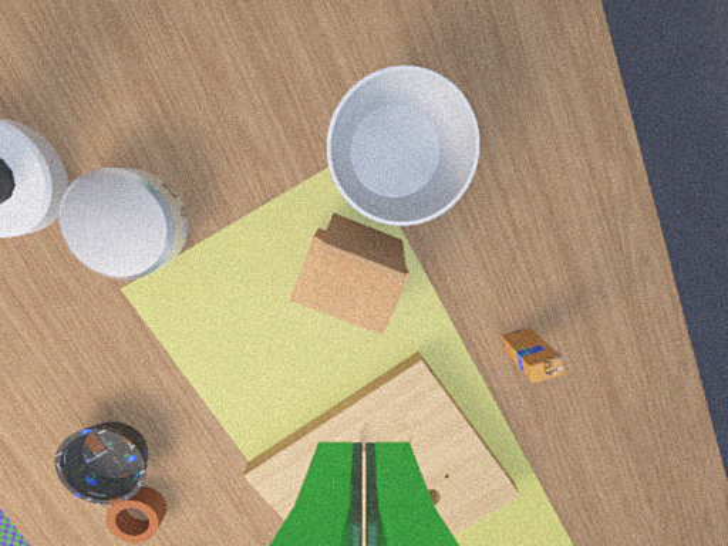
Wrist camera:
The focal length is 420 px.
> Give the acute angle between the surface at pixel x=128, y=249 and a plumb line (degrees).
90
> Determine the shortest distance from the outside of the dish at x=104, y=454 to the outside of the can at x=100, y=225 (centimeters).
14.0
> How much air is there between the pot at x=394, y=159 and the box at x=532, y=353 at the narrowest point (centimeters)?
13.7
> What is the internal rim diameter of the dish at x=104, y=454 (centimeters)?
6.9
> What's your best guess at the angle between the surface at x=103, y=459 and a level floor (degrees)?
0
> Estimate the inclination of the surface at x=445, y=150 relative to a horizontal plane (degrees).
68
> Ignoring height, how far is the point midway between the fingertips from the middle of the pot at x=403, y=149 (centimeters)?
9.6
